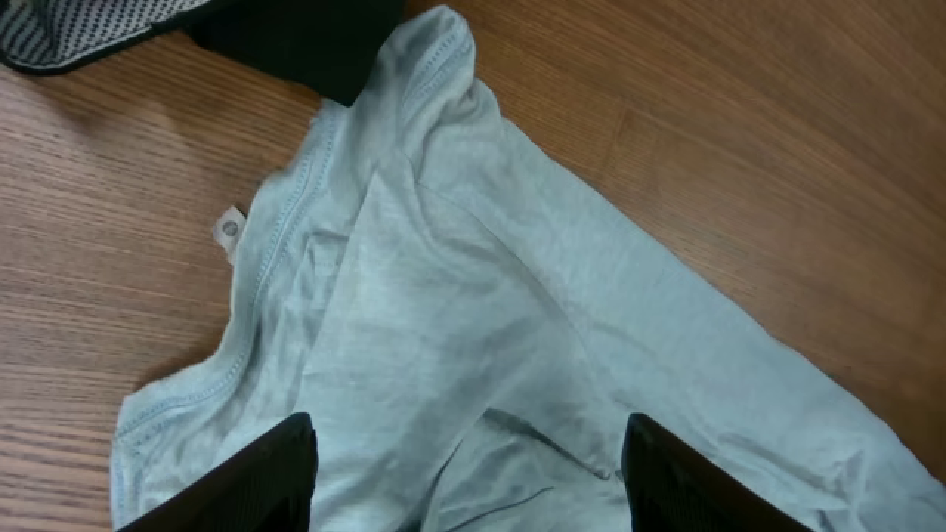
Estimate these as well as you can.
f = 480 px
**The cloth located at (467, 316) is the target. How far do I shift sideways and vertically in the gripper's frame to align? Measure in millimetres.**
Left: 3 mm, then down: 60 mm.

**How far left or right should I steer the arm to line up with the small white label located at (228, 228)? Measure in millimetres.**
Left: 102 mm.

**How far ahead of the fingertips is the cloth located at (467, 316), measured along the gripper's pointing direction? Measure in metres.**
0.140 m.

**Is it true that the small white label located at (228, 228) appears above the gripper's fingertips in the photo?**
Yes.

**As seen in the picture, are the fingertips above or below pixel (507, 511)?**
Above.

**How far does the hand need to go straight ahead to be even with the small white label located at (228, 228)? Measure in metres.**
0.115 m.

